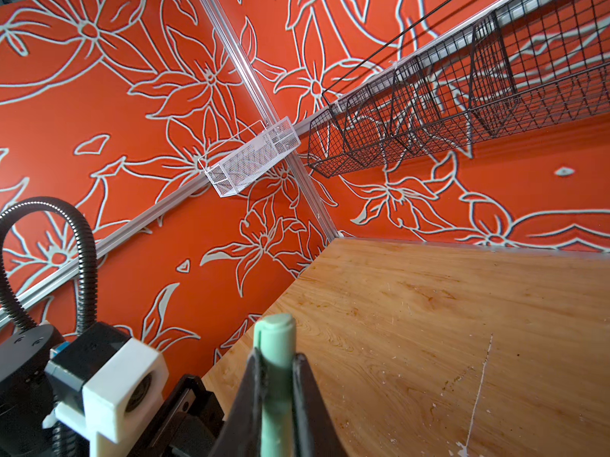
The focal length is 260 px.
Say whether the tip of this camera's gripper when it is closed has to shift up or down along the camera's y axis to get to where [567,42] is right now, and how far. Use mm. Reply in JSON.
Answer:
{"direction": "up", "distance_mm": 276}

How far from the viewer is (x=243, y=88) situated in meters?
0.809

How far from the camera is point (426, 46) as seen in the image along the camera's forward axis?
440 millimetres

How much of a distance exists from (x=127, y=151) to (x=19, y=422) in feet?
2.076

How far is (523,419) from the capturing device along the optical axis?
1.134 ft

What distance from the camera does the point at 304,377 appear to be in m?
0.080

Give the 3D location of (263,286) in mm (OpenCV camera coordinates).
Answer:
(-145, 180, 852)

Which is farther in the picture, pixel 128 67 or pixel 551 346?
pixel 128 67

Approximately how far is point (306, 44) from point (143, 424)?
0.714 m

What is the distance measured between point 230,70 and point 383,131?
523 mm

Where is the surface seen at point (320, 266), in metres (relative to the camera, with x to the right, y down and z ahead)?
(0.044, 0.116, 0.865)

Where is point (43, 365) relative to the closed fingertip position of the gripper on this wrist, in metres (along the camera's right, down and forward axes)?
(-0.165, 0.038, 0.061)

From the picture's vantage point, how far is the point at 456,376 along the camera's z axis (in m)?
0.415

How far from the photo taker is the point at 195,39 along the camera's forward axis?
0.718 m

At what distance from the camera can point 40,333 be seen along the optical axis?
6.74 inches

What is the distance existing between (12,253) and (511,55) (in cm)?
98.7

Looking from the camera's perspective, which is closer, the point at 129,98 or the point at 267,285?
the point at 129,98

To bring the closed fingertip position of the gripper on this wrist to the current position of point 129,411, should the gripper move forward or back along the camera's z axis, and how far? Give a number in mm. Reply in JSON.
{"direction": "forward", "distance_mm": 27}

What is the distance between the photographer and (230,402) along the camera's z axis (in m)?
0.575

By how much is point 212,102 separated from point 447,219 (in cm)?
71.6

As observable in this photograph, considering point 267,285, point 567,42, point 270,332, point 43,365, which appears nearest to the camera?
point 270,332

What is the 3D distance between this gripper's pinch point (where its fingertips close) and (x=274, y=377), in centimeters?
0.6

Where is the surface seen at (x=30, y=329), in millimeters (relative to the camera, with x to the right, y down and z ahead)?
(-215, 74, 180)

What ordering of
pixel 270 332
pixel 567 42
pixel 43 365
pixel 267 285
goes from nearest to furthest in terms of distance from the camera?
pixel 270 332 → pixel 43 365 → pixel 567 42 → pixel 267 285

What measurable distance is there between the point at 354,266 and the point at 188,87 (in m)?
0.690

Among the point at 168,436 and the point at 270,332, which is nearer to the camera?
the point at 270,332

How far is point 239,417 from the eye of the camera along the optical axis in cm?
6.5
